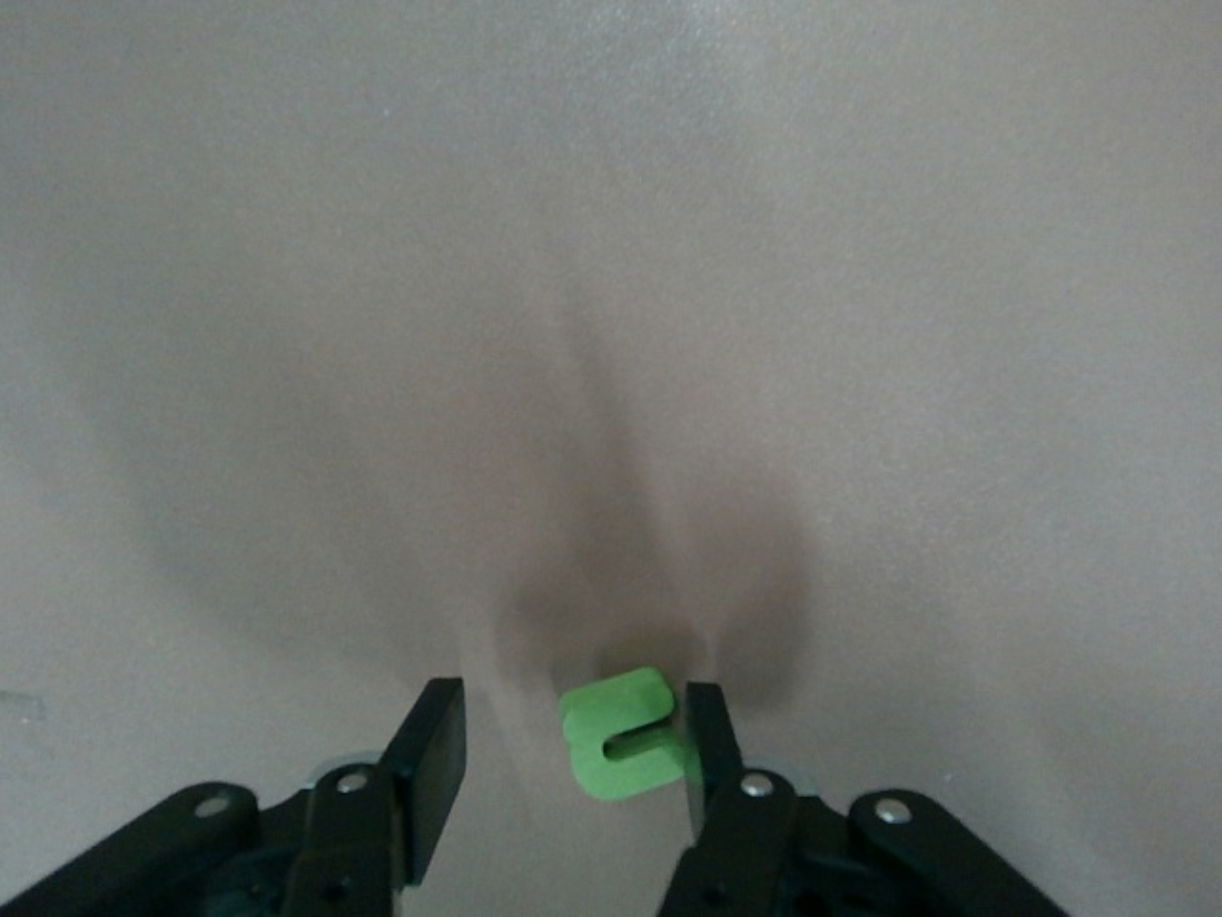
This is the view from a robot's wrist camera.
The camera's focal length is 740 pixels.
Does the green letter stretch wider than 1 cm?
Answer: Yes.
